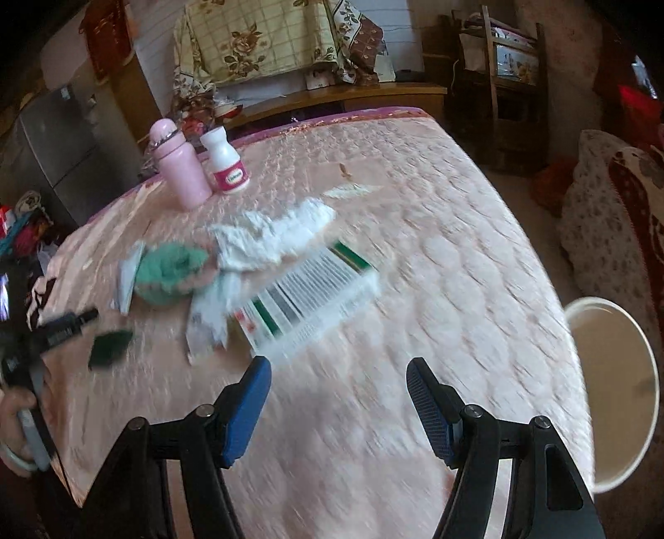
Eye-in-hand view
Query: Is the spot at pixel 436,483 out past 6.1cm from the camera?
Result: yes
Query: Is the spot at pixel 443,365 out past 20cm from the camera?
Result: no
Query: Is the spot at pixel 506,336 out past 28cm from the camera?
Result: no
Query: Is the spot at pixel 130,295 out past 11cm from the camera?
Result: yes
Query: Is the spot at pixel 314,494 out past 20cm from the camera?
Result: no
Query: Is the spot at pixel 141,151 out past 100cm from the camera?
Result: yes
